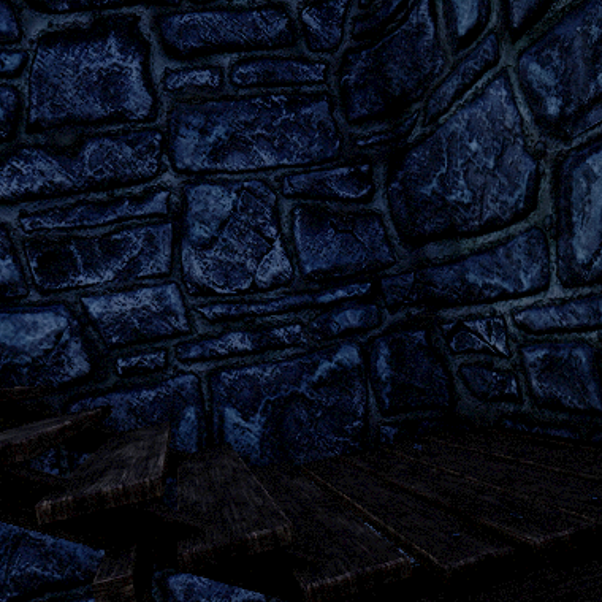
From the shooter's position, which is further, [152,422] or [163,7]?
[163,7]

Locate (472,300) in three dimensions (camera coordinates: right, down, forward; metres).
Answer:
(1.11, 0.01, 3.43)

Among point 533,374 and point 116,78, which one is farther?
point 116,78

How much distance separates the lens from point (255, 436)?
341cm

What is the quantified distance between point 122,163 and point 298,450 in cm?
231

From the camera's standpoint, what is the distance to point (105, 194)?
3417 millimetres

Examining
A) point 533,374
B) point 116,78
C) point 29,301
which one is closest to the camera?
point 533,374

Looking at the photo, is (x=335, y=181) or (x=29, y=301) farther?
(x=335, y=181)

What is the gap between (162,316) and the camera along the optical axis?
133 inches

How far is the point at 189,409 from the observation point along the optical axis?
131 inches

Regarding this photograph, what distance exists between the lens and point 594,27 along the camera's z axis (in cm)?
234

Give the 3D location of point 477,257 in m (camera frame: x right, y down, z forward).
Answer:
(1.09, -0.26, 3.31)

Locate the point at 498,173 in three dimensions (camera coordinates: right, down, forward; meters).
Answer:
(1.10, -0.70, 3.03)

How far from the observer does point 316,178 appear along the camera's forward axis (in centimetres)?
380

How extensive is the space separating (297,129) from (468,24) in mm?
1249

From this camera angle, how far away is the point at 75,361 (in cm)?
320

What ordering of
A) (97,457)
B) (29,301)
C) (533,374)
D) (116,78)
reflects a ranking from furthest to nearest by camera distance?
(116,78) > (29,301) > (533,374) > (97,457)

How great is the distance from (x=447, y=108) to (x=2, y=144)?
114 inches

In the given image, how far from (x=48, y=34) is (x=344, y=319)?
2805 mm

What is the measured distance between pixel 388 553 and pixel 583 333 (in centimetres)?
163

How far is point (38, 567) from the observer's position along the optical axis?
2.96 m

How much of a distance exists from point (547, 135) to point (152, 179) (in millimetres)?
2377

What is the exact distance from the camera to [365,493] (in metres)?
2.38
